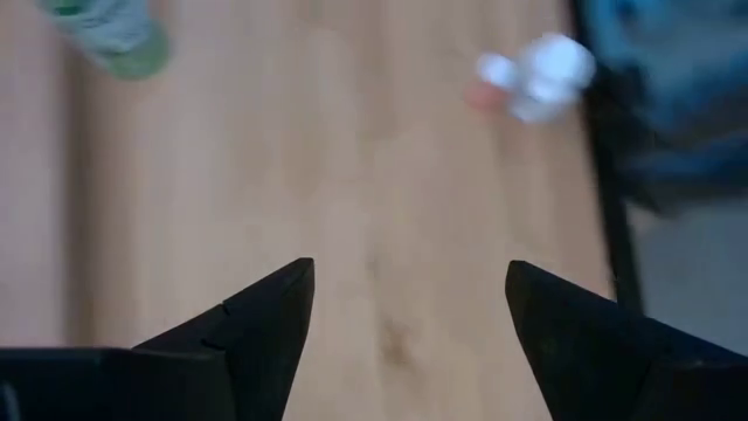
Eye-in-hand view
Horizontal direction the white bottle at 546,80 must be moved in the image to align with the gripper: left.
In the image, the sideways direction away from the small bottle at 110,27 for the gripper is right.
best vertical move in the frame to get closer to the small bottle at 110,27: up
